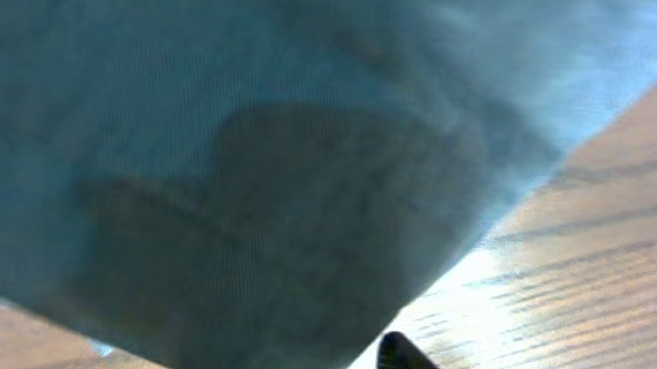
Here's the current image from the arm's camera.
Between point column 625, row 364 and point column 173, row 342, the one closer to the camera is point column 173, row 342.
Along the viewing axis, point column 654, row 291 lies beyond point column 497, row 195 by 0.024 metres.
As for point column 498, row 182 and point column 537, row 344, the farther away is point column 537, row 344.
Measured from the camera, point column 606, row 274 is 0.122 metres away.
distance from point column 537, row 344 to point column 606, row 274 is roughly 0.030 metres
